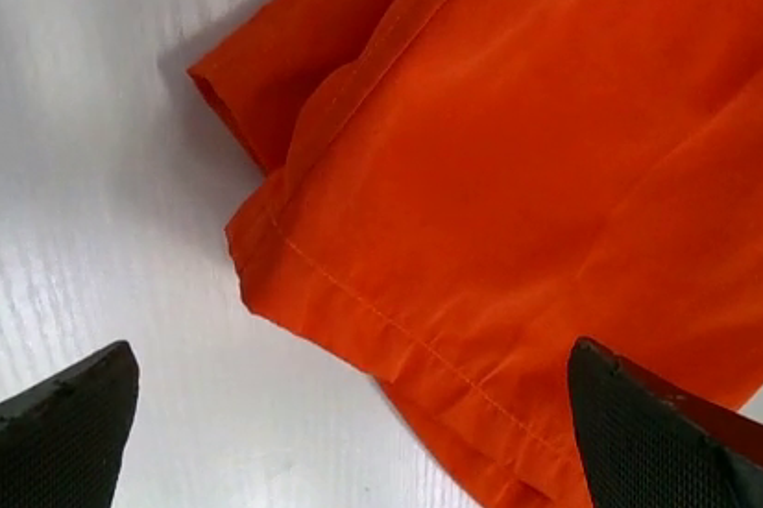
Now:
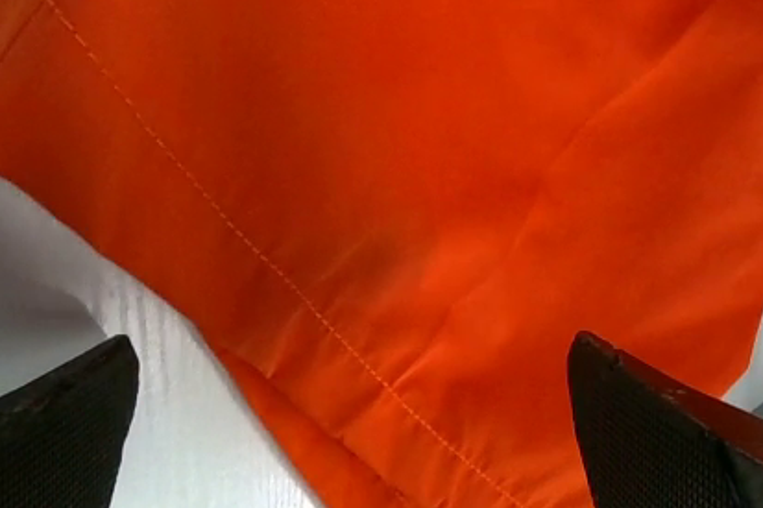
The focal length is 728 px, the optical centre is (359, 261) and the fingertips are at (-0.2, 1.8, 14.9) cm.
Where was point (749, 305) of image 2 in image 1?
out of view
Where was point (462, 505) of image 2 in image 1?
[528, 463]
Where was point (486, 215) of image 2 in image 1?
[553, 259]
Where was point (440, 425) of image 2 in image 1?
[513, 409]
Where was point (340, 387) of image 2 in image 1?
[440, 387]
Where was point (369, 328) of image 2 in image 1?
[461, 349]
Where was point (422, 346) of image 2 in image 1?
[500, 356]
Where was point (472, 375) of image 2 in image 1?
[539, 373]
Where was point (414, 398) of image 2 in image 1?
[494, 391]
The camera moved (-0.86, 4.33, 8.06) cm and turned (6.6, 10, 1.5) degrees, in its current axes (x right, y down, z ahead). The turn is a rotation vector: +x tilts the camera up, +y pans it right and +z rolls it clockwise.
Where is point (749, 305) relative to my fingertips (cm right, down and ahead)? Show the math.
In image 1: out of view, so can't triangulate
Estimated depth ≈ 29.1 cm
Right of the camera = (x − centre x) × depth ÷ focal length = (749 − 359) × 29.1 ÷ 728 = 15.6 cm
Down from the camera = (y − centre y) × depth ÷ focal length = (305 − 261) × 29.1 ÷ 728 = 1.8 cm
From the fingertips = (right, down, depth) − fingertips = (15.6, 1.8, 29.1) − (-0.2, 1.8, 14.9) = (15.8, 0.0, 14.2) cm
Would the fingertips close on that exact spot? no
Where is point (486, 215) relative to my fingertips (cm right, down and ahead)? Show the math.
In image 1: (553, 259)
Lens distortion: small
Corrected for the turn = (553, 259) rotated by (-6.6, -10, -1.5) degrees = (423, 339)
Shift in y = 339 − 215 = 124 px
Pixels from centre = 339 − 261 = 78 px
Depth = (focal length × move down − pixels from centre × move ahead) ÷ shift = (728 × 4.33 − 78 × 8.06) ÷ 124 = (3152.24 − 628.68) ÷ 124 = 2523.56 ÷ 124 = 20.4 cm
Right of the camera = (x − centre x) × depth ÷ focal length = (486 − 359) × 20.4 ÷ 728 = 3.6 cm
Down from the camera = (y − centre y) × depth ÷ focal length = (215 − 261) × 20.4 ÷ 728 = -1.3 cm
From the fingertips = (right, down, depth) − fingertips = (3.6, -1.3, 20.4) − (-0.2, 1.8, 14.9) = (3.8, -3.1, 5.5) cm
Would the fingertips close on that exact spot? no
